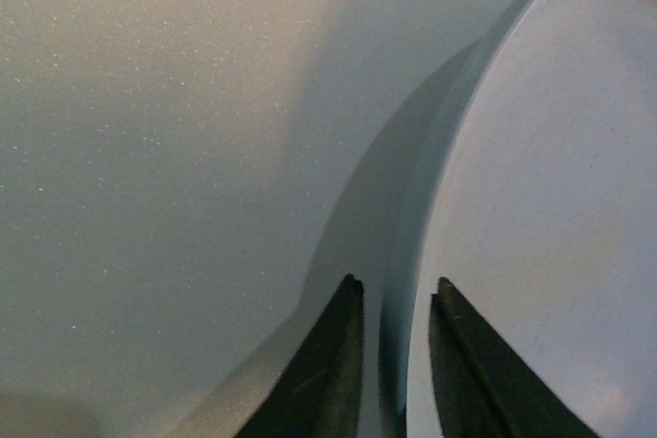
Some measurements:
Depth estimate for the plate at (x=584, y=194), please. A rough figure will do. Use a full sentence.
From where the picture was taken, the plate at (x=584, y=194) is about 14 cm away.
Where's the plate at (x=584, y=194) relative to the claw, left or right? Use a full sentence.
To line up with the plate at (x=584, y=194), the gripper must shift right.
